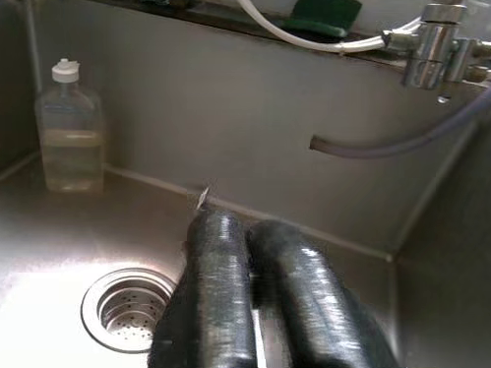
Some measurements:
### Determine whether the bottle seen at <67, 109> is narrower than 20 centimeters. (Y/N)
Y

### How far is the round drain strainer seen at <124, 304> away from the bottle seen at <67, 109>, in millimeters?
237 millimeters

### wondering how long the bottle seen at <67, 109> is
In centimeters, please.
16.8 centimeters

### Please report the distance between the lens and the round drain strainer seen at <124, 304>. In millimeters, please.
413 millimeters

